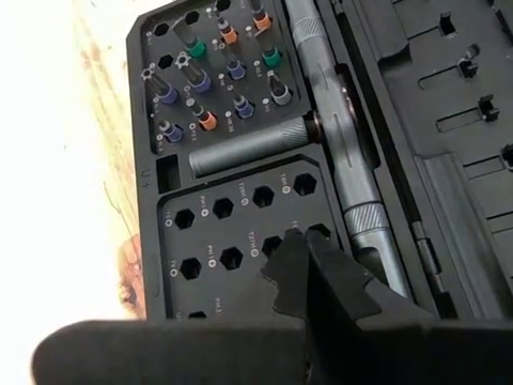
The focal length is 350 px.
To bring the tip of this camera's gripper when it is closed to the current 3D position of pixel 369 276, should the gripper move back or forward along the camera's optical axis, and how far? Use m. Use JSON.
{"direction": "back", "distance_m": 0.034}

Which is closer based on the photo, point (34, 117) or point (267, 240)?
point (267, 240)

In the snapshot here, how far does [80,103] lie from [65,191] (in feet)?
0.15

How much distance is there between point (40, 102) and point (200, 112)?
106 mm

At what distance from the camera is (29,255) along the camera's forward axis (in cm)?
15.3

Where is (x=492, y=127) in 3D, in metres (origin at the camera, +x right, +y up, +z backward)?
(0.071, 0.020, -0.100)

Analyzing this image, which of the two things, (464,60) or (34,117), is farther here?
(34,117)

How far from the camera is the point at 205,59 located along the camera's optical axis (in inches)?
5.59

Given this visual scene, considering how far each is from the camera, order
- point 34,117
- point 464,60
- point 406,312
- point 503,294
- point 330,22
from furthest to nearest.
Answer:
point 34,117 → point 330,22 → point 464,60 → point 503,294 → point 406,312

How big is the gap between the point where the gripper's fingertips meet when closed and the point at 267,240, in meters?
0.01

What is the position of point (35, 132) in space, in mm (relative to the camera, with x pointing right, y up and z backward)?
(-108, 30, -176)

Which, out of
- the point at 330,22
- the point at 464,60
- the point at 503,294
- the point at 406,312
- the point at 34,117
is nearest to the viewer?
the point at 406,312

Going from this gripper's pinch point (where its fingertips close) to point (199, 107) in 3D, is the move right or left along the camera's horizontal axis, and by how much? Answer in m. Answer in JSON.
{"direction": "left", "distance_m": 0.038}

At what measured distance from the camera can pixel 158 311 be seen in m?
0.11

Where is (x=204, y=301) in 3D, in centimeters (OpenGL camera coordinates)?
(-1.6, -3.4, -11.0)

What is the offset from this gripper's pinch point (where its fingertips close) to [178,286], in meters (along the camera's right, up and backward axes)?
(-0.043, -0.012, -0.007)

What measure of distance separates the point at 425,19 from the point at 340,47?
3.2cm

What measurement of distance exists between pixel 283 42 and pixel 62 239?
12.1 cm

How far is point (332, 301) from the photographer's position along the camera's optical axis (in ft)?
0.24

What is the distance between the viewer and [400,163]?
0.10 m

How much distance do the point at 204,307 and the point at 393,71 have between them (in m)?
0.10

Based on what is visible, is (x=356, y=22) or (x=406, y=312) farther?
(x=356, y=22)

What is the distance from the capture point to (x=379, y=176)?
0.341 feet

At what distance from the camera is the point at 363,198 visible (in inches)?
3.94

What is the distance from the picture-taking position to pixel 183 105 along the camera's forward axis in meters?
0.14

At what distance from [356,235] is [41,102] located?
172 mm

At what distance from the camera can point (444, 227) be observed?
0.309 ft
